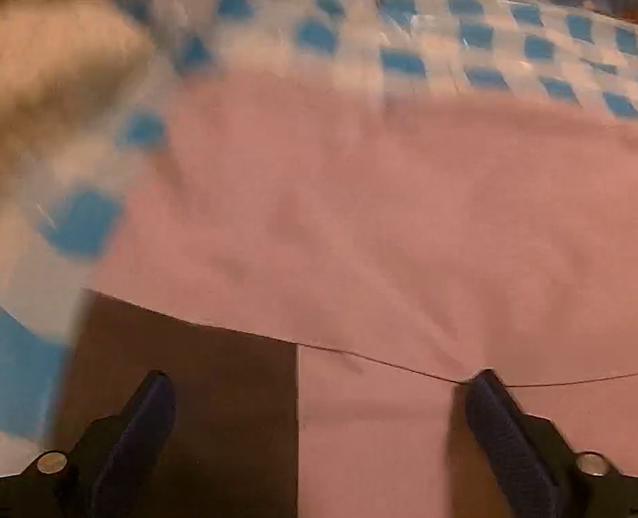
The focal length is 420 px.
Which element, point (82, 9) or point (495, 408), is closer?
point (495, 408)

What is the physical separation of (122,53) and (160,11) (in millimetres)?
78

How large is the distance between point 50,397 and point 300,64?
0.388 metres

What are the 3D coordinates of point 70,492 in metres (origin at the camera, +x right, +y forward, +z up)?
(-0.050, 0.064, -0.047)

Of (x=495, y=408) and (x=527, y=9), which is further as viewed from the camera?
(x=527, y=9)

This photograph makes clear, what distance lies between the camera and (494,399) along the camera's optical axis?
3.99 inches

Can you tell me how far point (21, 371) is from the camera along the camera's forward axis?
152 mm

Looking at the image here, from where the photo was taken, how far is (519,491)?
0.079 meters

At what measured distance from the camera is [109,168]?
26.3 cm

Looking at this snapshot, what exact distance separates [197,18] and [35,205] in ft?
0.908

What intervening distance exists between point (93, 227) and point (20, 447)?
0.444 feet

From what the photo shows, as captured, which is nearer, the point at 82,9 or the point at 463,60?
the point at 82,9

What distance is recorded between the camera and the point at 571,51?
0.513 metres

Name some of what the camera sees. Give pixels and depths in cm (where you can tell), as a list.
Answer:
- large pink garment [458,228]
- blue-and-white checked cover [560,44]: 51.8 cm

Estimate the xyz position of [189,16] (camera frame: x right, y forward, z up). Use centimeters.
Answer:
(-13.4, 36.9, 25.2)

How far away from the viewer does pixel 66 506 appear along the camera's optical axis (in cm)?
6.1

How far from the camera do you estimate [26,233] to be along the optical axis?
20.0 cm

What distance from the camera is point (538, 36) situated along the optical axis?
0.522 metres
